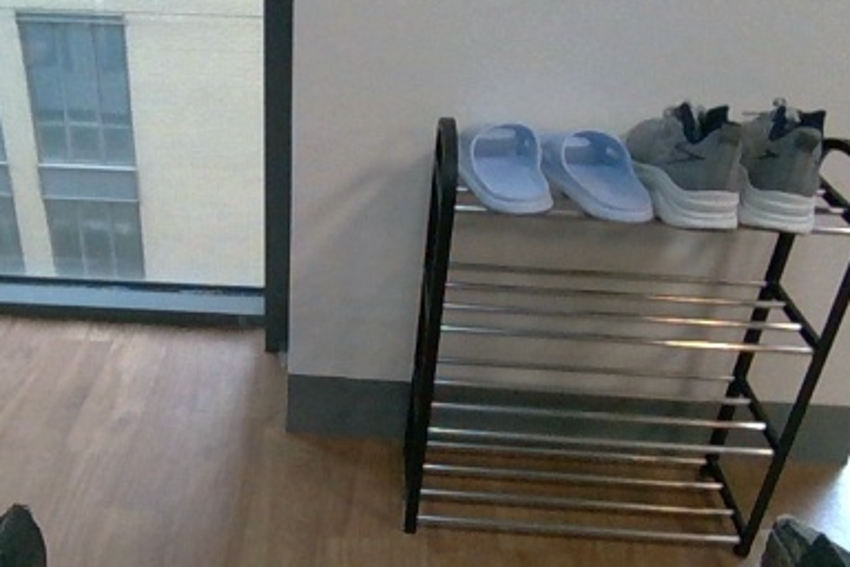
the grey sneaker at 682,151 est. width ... 115 millimetres
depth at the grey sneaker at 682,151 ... 999 millimetres
